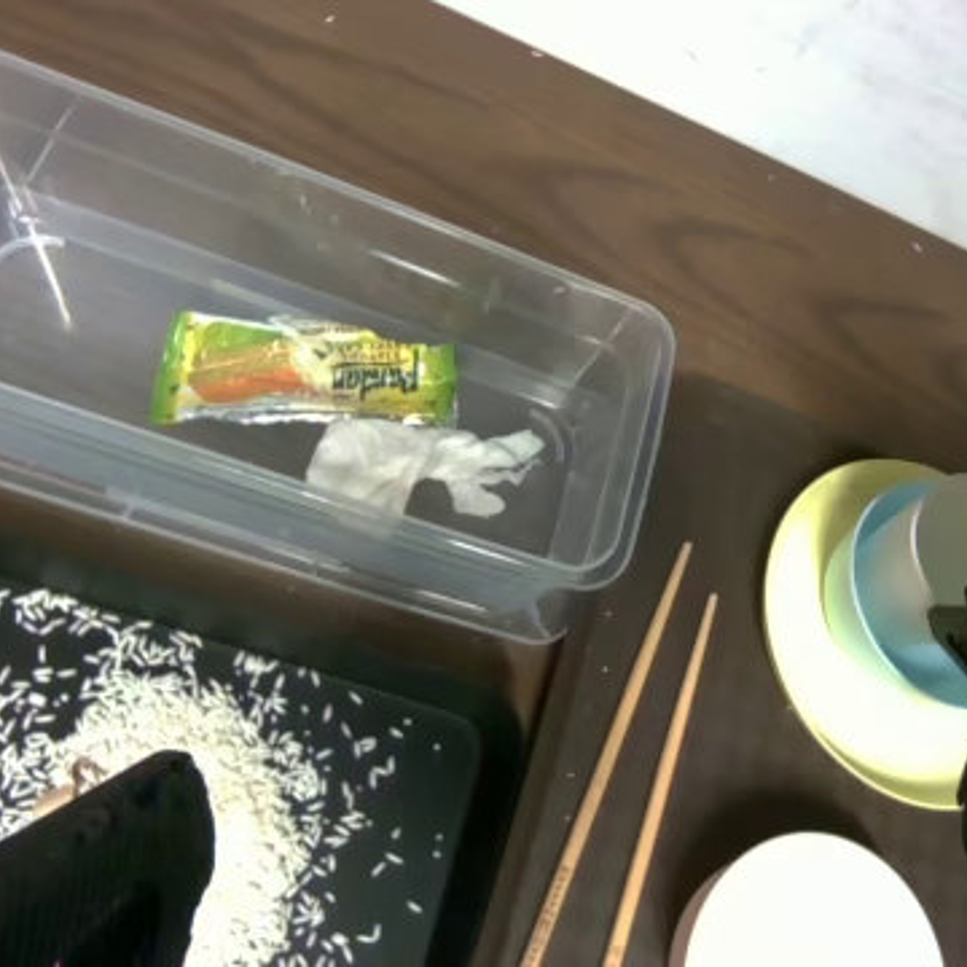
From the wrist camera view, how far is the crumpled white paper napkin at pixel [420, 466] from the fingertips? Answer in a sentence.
The crumpled white paper napkin at pixel [420, 466] is located 31.3 cm from the end effector's fingertips.
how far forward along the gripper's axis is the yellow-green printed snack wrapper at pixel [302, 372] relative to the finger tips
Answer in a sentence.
Counting only the direction the gripper points, the yellow-green printed snack wrapper at pixel [302, 372] is ahead of the jaw tips by 32.1 cm.
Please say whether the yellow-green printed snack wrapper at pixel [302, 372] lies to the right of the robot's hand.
No.
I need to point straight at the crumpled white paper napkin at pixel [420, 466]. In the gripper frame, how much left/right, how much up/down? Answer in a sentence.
The alignment correction needed for the crumpled white paper napkin at pixel [420, 466] in the gripper's own frame is 7.3 cm to the left and 9.5 cm down.
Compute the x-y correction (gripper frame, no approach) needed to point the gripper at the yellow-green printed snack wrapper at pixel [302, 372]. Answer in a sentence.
The alignment correction needed for the yellow-green printed snack wrapper at pixel [302, 372] in the gripper frame is 13.2 cm to the left and 6.1 cm down.
